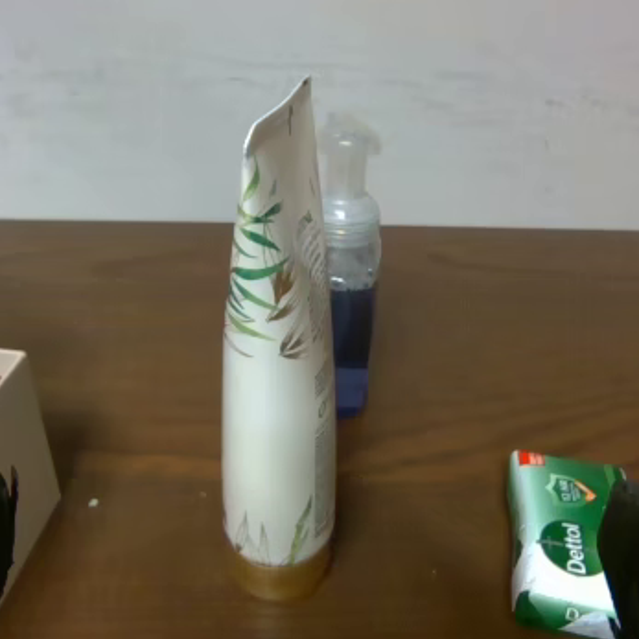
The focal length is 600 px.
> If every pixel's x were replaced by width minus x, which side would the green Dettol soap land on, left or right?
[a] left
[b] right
a
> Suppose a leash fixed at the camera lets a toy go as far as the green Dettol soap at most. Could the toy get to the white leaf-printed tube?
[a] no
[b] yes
b
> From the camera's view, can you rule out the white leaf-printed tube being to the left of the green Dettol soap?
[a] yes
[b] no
b
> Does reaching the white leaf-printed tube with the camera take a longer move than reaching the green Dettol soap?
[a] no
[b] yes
a
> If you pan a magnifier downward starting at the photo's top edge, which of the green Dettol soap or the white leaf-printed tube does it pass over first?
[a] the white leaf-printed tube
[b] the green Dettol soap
a
